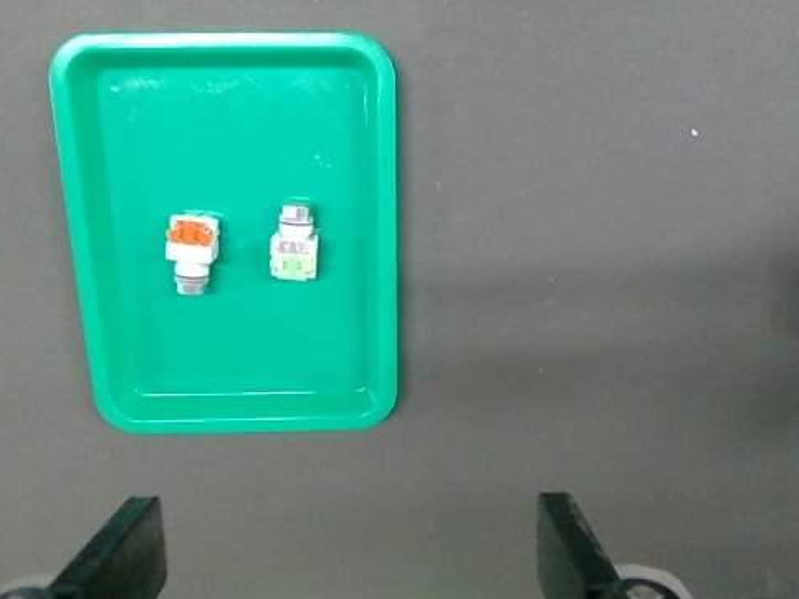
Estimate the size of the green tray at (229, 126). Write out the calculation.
True size ~ 33.2 cm
Edge pixels: (221, 34), (226, 431)
Size in the image = sqrt((226 - 221)**2 + (431 - 34)**2) = 397 px
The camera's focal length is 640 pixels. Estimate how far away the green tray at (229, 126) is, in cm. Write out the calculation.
Distance = focal length * true size / size in the image = 640 * 33.2 / 397 = 53.5 cm
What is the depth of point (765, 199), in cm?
56.0
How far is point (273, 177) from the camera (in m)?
0.537
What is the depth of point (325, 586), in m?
0.652
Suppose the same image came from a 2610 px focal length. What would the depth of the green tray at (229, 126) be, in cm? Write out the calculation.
Distance = focal length * true size / size in the image = 2610 * 33.2 / 397 = 218.3 cm
